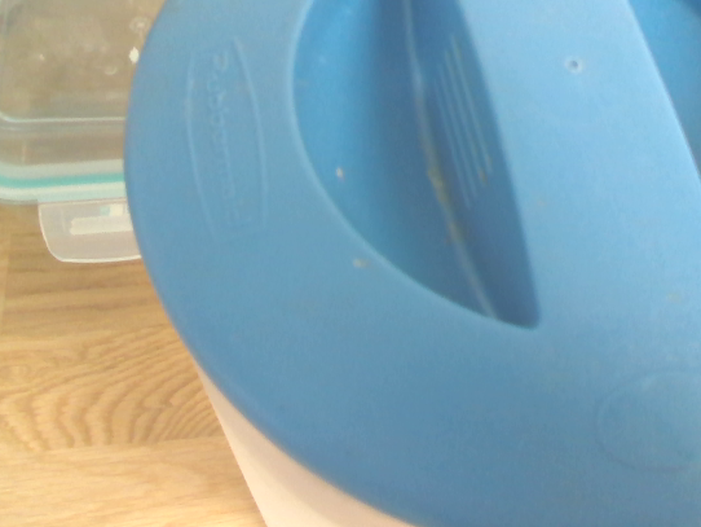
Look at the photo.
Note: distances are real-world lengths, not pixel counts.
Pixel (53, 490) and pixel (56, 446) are 2 centimeters apart.
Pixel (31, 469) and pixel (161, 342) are 7 centimeters apart.
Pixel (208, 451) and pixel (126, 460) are 3 centimeters apart.
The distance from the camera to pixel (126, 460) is 33 centimeters.
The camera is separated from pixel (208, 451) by 33 centimeters.
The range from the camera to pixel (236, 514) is 32 centimeters.
